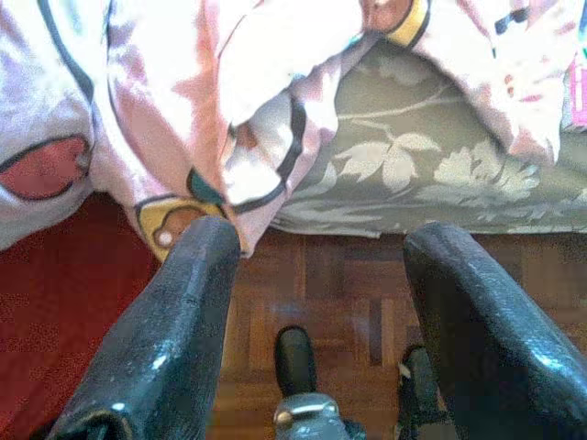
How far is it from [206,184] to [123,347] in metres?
0.227

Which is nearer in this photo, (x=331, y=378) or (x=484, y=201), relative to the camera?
(x=484, y=201)

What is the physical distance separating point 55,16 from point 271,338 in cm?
59.3

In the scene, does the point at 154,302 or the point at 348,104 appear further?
the point at 348,104

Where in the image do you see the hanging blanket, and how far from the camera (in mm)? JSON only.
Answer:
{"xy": [183, 101], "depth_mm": 254}

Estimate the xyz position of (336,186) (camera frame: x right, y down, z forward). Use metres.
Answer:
(0.040, -0.029, 0.332)

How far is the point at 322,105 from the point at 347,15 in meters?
0.063

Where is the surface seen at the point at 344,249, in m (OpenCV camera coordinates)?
(0.104, 0.060, 0.726)

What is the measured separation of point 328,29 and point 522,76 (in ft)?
0.584

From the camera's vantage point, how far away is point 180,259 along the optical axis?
76 mm

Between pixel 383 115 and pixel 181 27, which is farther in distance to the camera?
pixel 383 115

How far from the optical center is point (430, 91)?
0.297m

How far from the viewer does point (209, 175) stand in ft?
0.862

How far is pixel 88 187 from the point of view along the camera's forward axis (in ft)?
1.050

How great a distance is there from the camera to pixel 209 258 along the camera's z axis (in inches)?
3.06

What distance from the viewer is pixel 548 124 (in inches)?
11.84

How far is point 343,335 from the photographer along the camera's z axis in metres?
0.706

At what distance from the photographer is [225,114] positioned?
21.7 centimetres
